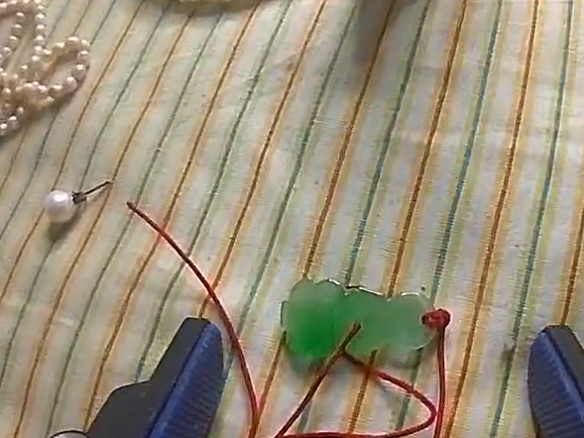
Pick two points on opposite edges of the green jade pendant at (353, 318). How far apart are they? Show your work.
Physical size ≈ 2.9 cm
Edges: (282, 322), (423, 315)
Size in pixels = √((423 - 282)² + (322 - 315)²) = 141 px
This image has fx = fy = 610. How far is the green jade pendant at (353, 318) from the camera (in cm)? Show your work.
Distance = focal length · physical size / size in pixels = 610 · 2.9 / 141 = 12.5 cm
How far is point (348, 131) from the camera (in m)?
0.144
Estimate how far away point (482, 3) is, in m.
0.156
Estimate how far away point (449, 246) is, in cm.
13.0
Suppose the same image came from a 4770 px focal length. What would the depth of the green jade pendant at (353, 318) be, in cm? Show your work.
Distance = focal length · physical size / size in pixels = 4770 · 2.9 / 141 = 98.1 cm
